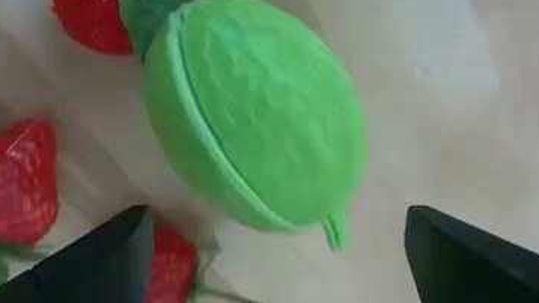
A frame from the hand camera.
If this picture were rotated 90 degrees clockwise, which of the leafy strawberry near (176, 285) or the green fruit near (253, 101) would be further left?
the leafy strawberry
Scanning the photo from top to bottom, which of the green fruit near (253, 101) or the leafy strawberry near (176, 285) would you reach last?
the leafy strawberry
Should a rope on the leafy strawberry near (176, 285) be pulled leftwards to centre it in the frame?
no
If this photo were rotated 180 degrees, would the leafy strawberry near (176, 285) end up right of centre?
yes
